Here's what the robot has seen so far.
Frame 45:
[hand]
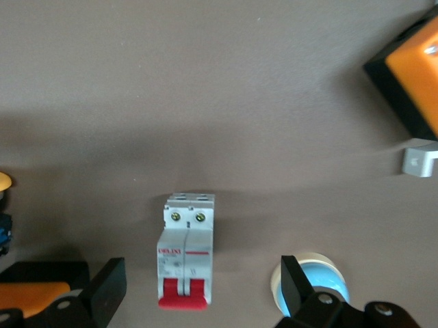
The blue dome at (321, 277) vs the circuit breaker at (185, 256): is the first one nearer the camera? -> No.
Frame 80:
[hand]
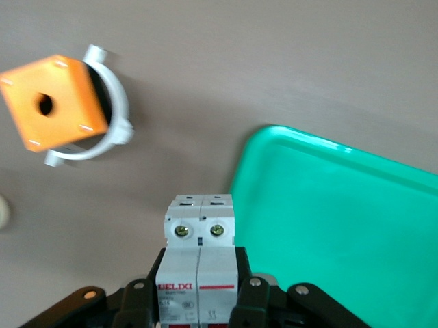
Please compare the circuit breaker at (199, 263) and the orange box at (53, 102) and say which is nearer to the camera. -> The circuit breaker.
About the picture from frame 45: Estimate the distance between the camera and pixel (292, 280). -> About 12.4cm.
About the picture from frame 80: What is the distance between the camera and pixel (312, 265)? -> About 34.5cm.
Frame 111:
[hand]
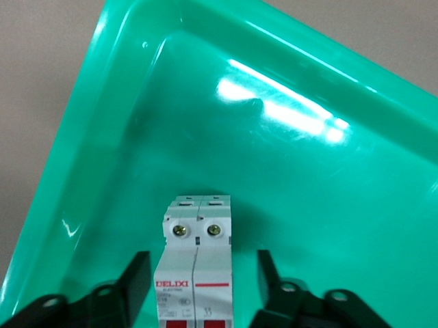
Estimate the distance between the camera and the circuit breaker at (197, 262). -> About 12.8cm.
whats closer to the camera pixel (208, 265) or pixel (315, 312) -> Pixel (315, 312).
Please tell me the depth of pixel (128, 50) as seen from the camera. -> About 14.3cm.
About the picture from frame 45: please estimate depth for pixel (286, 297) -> About 13.6cm.
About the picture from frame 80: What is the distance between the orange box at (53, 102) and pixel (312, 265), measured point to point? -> About 35.5cm.
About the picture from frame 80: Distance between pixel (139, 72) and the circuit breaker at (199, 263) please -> About 25.2cm.
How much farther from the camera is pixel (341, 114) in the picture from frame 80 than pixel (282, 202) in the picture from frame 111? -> 12.6cm.
